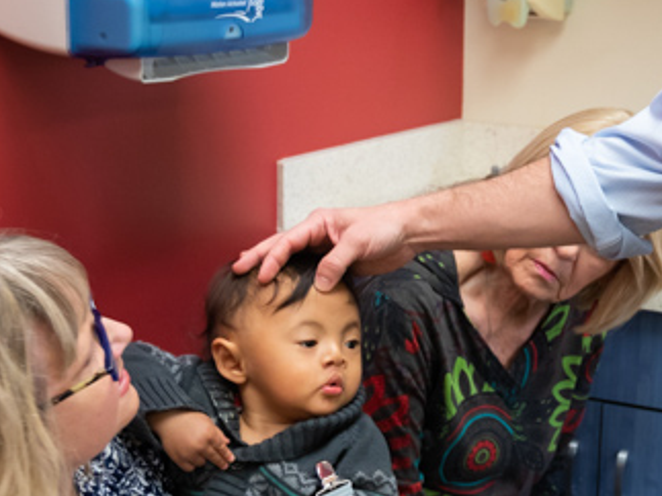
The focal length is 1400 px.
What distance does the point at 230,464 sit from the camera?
5.31 ft

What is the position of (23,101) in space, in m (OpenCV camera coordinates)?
(-0.39, -0.19, 1.88)

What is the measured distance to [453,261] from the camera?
2.02 m

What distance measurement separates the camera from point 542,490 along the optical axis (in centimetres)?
227

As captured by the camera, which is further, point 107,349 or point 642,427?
point 642,427

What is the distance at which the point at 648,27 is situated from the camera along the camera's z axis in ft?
9.46

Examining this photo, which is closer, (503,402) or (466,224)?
(466,224)

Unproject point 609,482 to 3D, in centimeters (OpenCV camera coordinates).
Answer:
(52, 44, 257)

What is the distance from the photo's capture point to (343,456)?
1.66m

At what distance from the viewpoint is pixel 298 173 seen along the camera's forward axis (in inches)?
96.6

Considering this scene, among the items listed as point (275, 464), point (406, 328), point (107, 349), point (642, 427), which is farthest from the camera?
point (642, 427)

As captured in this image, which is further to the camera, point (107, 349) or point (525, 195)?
point (525, 195)

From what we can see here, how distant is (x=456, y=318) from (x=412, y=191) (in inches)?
36.1

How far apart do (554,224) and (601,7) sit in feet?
4.55

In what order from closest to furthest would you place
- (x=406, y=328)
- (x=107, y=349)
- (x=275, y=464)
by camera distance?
1. (x=107, y=349)
2. (x=275, y=464)
3. (x=406, y=328)

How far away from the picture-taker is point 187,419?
160 cm

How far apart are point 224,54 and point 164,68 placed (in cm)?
13

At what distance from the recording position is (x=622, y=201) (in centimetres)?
162

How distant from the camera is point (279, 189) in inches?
95.5

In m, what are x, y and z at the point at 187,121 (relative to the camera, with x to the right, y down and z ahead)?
(-0.21, -0.19, 2.17)

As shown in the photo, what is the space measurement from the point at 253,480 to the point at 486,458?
1.76 ft

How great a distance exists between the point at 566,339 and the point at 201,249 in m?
0.59

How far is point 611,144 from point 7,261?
710mm
